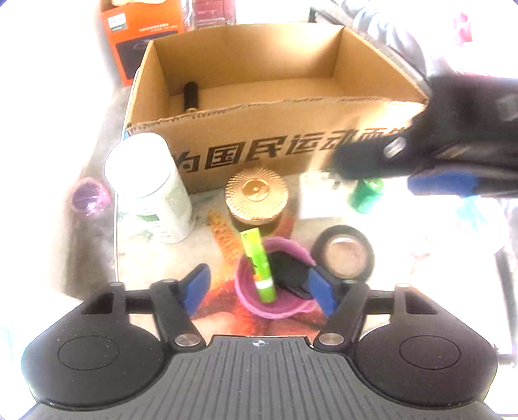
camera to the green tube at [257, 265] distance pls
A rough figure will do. 7 in
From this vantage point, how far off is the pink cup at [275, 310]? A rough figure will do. 7 in
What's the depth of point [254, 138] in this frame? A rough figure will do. 8 in
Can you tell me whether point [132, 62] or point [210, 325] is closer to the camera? point [210, 325]
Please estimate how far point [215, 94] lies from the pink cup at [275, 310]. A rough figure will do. 12 in
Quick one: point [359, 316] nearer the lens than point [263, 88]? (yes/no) yes
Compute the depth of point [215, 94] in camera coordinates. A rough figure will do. 13 in
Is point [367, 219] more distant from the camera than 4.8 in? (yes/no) yes
